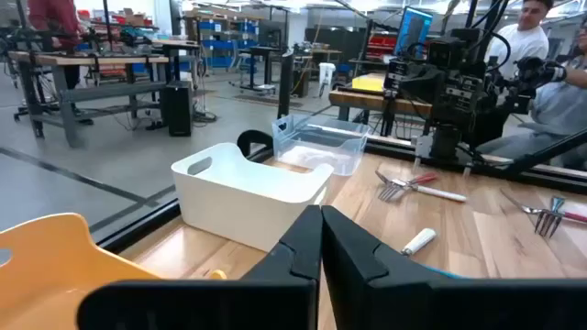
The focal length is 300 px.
From the camera's view, which way should the gripper move to reach the white handle at pixel (426, 235): left or right? Answer: right
Would nudging the camera leftward bring the white handle at pixel (426, 235) closer to the middle of the view? Answer: no
